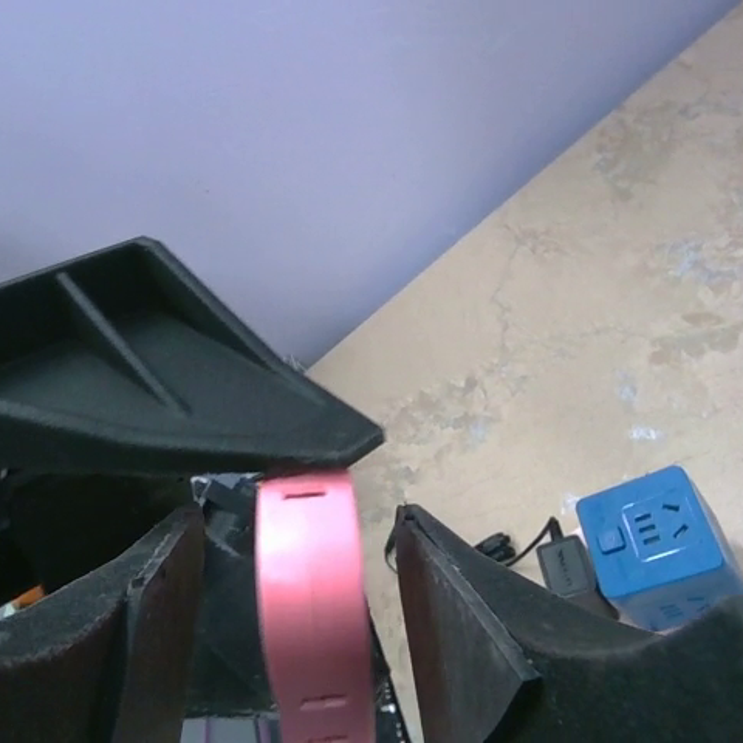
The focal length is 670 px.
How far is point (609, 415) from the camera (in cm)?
49.0
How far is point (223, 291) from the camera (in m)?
0.734
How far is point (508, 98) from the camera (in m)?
0.667
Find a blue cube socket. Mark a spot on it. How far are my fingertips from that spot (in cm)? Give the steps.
Where the fingertips would meet: at (299, 500), depth: about 14.8 cm
Blue cube socket: at (658, 545), depth: about 33.4 cm
Ahead = object depth - fingertip depth = 33.4 - 14.8 = 18.6 cm
Right of the fingertips: about 17.7 cm
Down from the fingertips: about 5.6 cm
Distance = sqrt(ahead^2 + right^2 + down^2) = sqrt(18.6^2 + 17.7^2 + 5.6^2) = 26.3 cm
